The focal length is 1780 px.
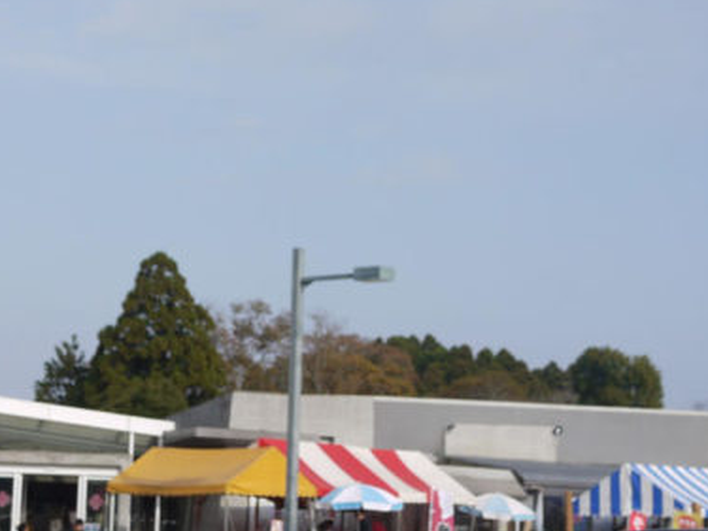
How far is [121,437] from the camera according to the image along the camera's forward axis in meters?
50.2

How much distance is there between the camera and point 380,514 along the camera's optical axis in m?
47.2

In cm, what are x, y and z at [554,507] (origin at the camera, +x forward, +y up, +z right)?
(5434, -722, 600)

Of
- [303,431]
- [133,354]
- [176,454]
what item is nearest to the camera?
[176,454]

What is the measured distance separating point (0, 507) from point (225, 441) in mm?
5994

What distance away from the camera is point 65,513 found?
148 feet

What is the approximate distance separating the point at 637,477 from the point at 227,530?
38.0 feet

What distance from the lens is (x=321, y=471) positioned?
40071 millimetres

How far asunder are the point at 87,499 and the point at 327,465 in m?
7.35

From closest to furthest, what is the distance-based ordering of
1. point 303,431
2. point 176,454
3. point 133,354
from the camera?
1. point 176,454
2. point 303,431
3. point 133,354

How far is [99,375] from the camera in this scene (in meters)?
79.1

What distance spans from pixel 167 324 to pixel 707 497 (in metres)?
45.9

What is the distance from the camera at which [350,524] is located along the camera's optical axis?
46325 mm

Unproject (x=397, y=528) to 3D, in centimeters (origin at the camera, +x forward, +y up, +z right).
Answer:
(4737, -684, 113)

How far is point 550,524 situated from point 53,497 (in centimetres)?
1626

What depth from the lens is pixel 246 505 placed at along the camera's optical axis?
44.8 m

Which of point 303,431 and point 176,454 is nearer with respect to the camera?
point 176,454

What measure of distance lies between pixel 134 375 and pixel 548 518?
2925cm

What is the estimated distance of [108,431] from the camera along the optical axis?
49.4m

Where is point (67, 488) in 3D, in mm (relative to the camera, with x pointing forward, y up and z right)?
(45162, -5562, -7200)

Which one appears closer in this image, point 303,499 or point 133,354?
point 303,499

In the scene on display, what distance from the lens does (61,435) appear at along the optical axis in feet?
160
